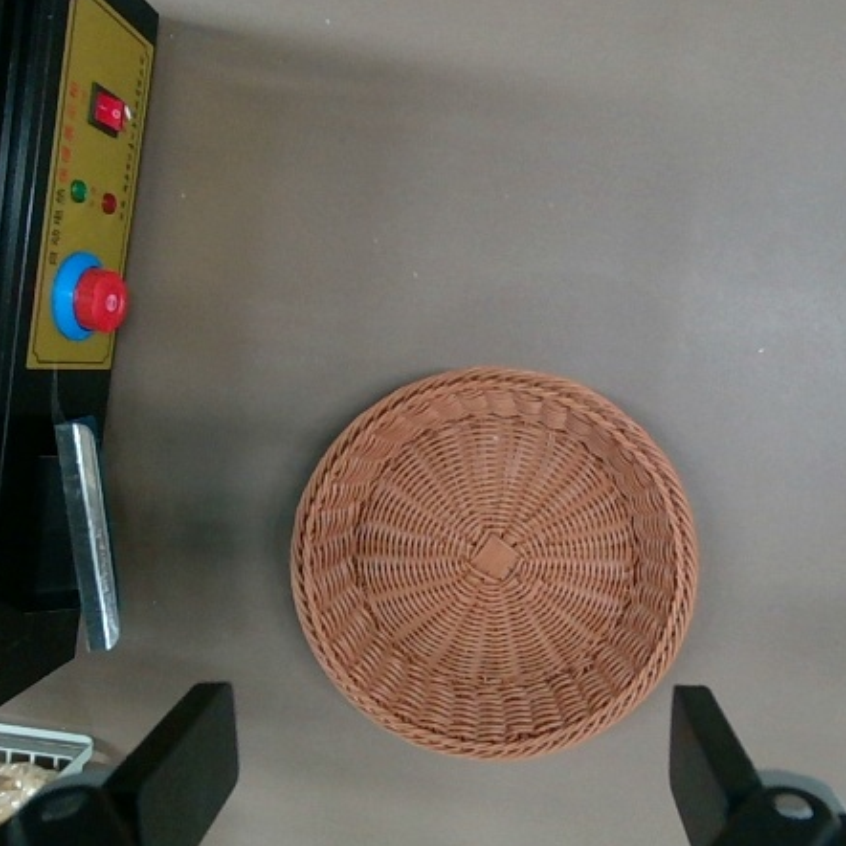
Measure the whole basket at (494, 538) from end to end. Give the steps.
Real span ≈ 29.0 cm
Endpoints: (291, 562), (695, 562)
Apparent span = 695 - 291 = 404 px
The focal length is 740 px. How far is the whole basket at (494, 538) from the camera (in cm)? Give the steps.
Distance = focal length · real span / apparent span = 740 · 29.0 / 404 = 53.1 cm
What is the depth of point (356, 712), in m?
0.611
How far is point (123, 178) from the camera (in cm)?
51.5
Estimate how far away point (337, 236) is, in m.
0.552
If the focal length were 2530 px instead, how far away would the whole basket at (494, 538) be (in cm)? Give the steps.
Distance = focal length · real span / apparent span = 2530 · 29.0 / 404 = 181.6 cm
